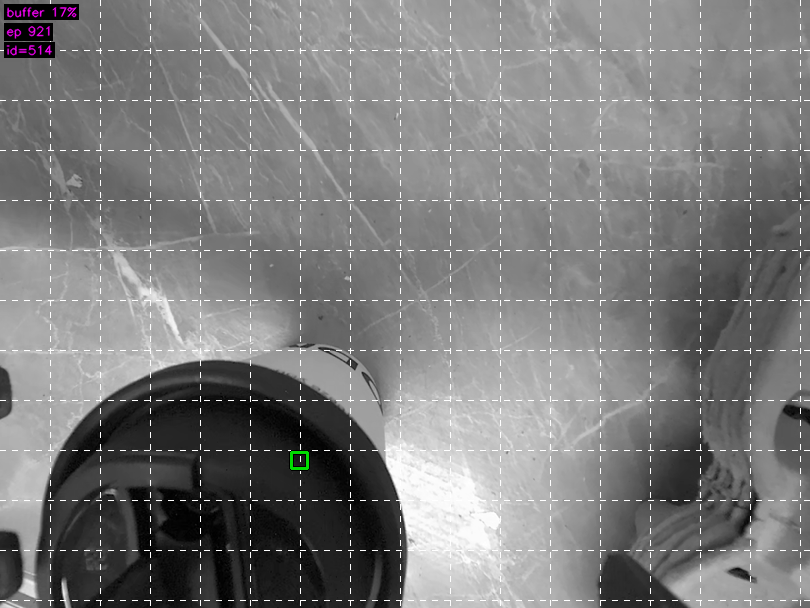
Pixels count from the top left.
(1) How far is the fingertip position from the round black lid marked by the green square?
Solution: around 3.1 cm
